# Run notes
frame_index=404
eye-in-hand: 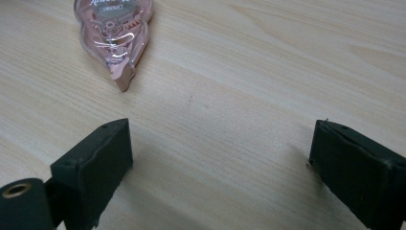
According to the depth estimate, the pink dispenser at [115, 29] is 12.8 centimeters from the camera.
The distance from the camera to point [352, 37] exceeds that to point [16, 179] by 4.4 centimeters.
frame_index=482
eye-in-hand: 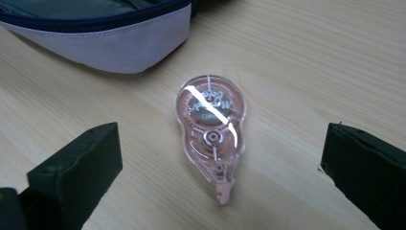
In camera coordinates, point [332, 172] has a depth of 7.9 centimeters.
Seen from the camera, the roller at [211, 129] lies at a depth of 14.1 centimeters.
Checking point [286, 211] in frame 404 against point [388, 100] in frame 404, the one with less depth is point [286, 211] in frame 404.
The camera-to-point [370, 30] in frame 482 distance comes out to 21.0 centimeters.
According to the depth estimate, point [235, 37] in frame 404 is 13.8 centimeters from the camera.
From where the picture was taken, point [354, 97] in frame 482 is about 16.7 centimeters away.
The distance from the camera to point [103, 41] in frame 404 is 12.2 centimeters.
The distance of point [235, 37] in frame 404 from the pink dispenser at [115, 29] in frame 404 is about 7.7 centimeters.
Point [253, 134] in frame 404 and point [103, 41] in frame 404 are 10.1 centimeters apart.
